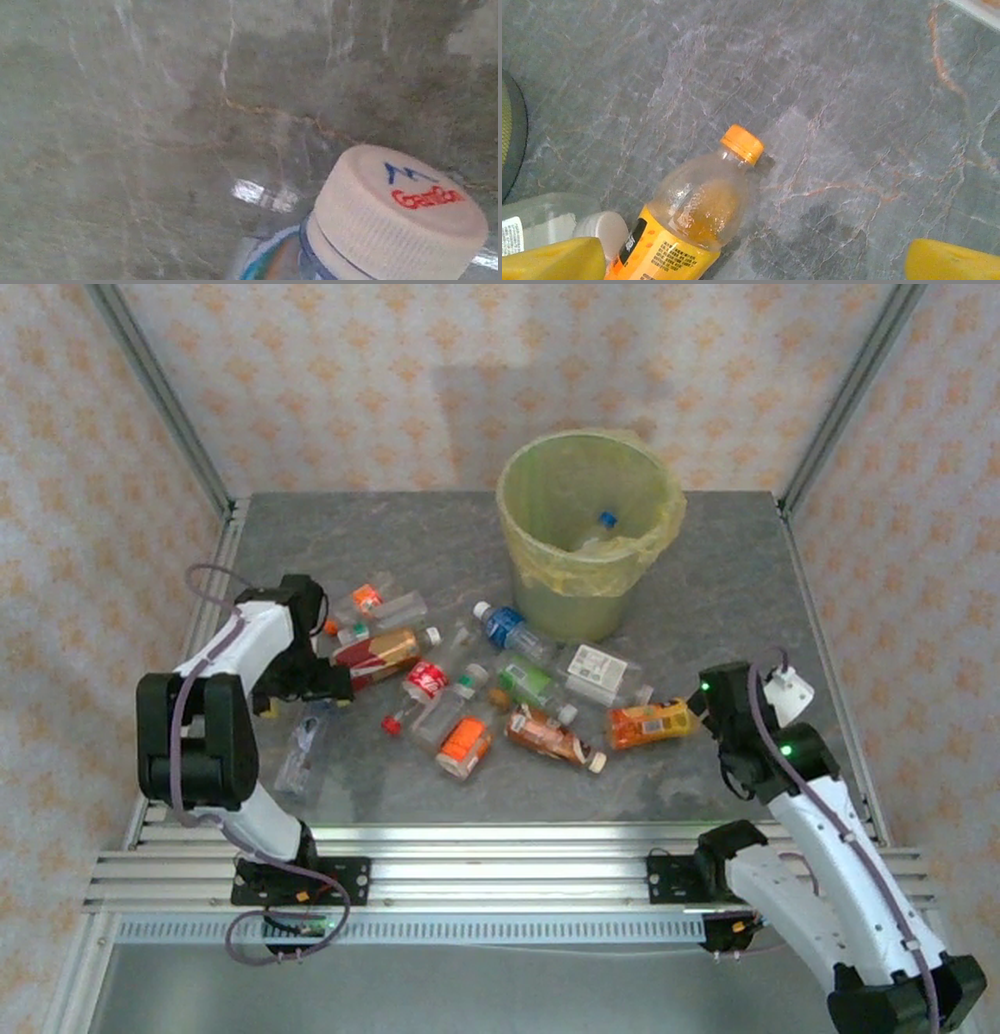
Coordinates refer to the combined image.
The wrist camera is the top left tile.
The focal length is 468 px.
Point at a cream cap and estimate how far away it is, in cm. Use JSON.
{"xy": [392, 220], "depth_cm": 7.8}
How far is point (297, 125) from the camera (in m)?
0.117
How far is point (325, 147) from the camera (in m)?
0.119
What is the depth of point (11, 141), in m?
0.133
